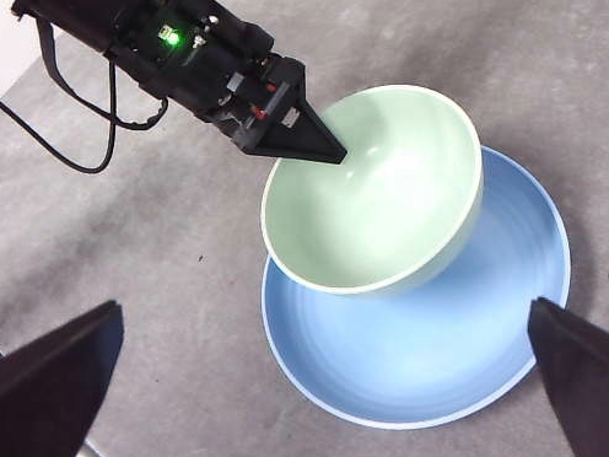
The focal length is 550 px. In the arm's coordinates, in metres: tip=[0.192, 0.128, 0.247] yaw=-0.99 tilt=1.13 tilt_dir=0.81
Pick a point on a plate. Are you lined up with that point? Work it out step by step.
Plate: at (462, 344)
Where the gripper would land if lowered vertically: below the image
Error right in the image ~ -0.009 m
Error up in the image ~ 0.084 m
Image right, in the arm's axes = (cos(yaw), sin(yaw)) = (cos(-0.99), sin(-0.99)) = (0.549, -0.836)
Image up, in the arm's axes = (-sin(yaw), cos(yaw)) = (0.836, 0.549)
Move = error right * image right + error up * image up = -0.009 * (0.549, -0.836) + 0.084 * (0.836, 0.549) = (0.065, 0.054) m
Target = tip + move = (0.192, 0.128) + (0.065, 0.054) = (0.257, 0.182) m
Distance to move = sqrt(0.065**2 + 0.054**2) = 0.085 m
Lined up (within 0.02 m)? 0.085 >= 0.02, so no
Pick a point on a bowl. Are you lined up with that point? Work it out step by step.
Bowl: at (372, 193)
Where the gripper would land if lowered vertically: below the image
Error right in the image ~ -0.046 m
Error up in the image ~ 0.180 m
Image right, in the arm's axes = (cos(yaw), sin(yaw)) = (cos(-0.99), sin(-0.99)) = (0.549, -0.836)
Image up, in the arm's axes = (-sin(yaw), cos(yaw)) = (0.836, 0.549)
Move = error right * image right + error up * image up = -0.046 * (0.549, -0.836) + 0.180 * (0.836, 0.549) = (0.125, 0.137) m
Target = tip + move = (0.192, 0.128) + (0.125, 0.137) = (0.317, 0.265) m
Distance to move = sqrt(0.125**2 + 0.137**2) = 0.185 m
Lined up (within 0.02 m)? 0.185 >= 0.02, so no
